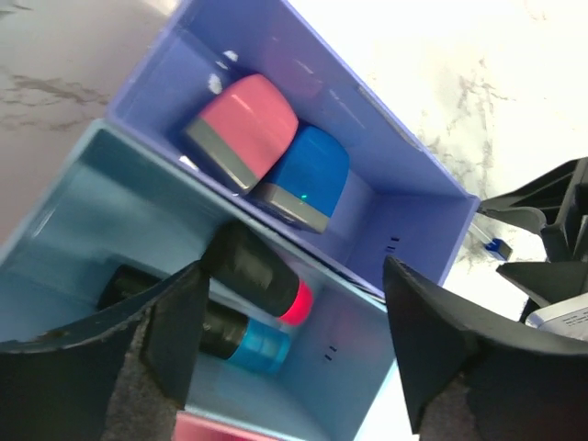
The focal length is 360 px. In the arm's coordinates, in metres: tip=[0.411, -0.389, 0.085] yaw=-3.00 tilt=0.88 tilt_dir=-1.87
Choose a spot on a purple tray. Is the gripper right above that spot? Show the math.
Purple tray: pixel (404, 216)
Spot straight below the gripper: (269, 255)
Gap right in the image ≈ 0.095 m
Gap up in the image ≈ 0.014 m
Image right, in the arm's axes = (cos(yaw), sin(yaw)) = (cos(-3.00), sin(-3.00)) = (-0.990, -0.141)
Image up, in the arm's axes = (-sin(yaw), cos(yaw)) = (0.141, -0.990)
Move = gap right · image right + gap up · image up = 0.095 · (-0.990, -0.141) + 0.014 · (0.141, -0.990) = (-0.092, -0.027) m
New position = tip + move = (0.411, -0.389) + (-0.092, -0.027) = (0.319, -0.416) m
Length of the move = √((-0.092)² + (-0.027)²) = 0.096 m
Lined up (within 0.02 m)? 0.096 ≥ 0.02, so no
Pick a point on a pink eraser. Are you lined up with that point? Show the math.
Pink eraser: pixel (241, 131)
Spot straight below the gripper: (269, 255)
Gap right in the image ≈ -0.009 m
Gap up in the image ≈ 0.059 m
Image right, in the arm's axes = (cos(yaw), sin(yaw)) = (cos(-3.00), sin(-3.00)) = (-0.990, -0.141)
Image up, in the arm's axes = (-sin(yaw), cos(yaw)) = (0.141, -0.990)
Move = gap right · image right + gap up · image up = -0.009 · (-0.990, -0.141) + 0.059 · (0.141, -0.990) = (0.017, -0.057) m
New position = tip + move = (0.411, -0.389) + (0.017, -0.057) = (0.428, -0.446) m
Length of the move = √(0.017² + (-0.057)²) = 0.059 m
Lined up (within 0.02 m)? 0.059 ≥ 0.02, so no
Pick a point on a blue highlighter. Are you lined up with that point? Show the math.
Blue highlighter: pixel (241, 338)
Spot straight below the gripper: (269, 255)
Gap right in the image ≈ -0.007 m
Gap up in the image ≈ -0.050 m
Image right, in the arm's axes = (cos(yaw), sin(yaw)) = (cos(-3.00), sin(-3.00)) = (-0.990, -0.141)
Image up, in the arm's axes = (-sin(yaw), cos(yaw)) = (0.141, -0.990)
Move = gap right · image right + gap up · image up = -0.007 · (-0.990, -0.141) + (-0.050) · (0.141, -0.990) = (0.000, 0.050) m
New position = tip + move = (0.411, -0.389) + (0.000, 0.050) = (0.411, -0.339) m
Length of the move = √(0.000² + 0.050²) = 0.050 m
Lined up (within 0.02 m)? 0.050 ≥ 0.02, so no
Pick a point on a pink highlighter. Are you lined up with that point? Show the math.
Pink highlighter: pixel (257, 273)
Spot straight below the gripper: (269, 255)
Gap right in the image ≈ -0.006 m
Gap up in the image ≈ -0.008 m
Image right, in the arm's axes = (cos(yaw), sin(yaw)) = (cos(-3.00), sin(-3.00)) = (-0.990, -0.141)
Image up, in the arm's axes = (-sin(yaw), cos(yaw)) = (0.141, -0.990)
Move = gap right · image right + gap up · image up = -0.006 · (-0.990, -0.141) + (-0.008) · (0.141, -0.990) = (0.005, 0.009) m
New position = tip + move = (0.411, -0.389) + (0.005, 0.009) = (0.416, -0.380) m
Length of the move = √(0.005² + 0.009²) = 0.010 m
Lined up (within 0.02 m)? 0.010 < 0.02, so yes
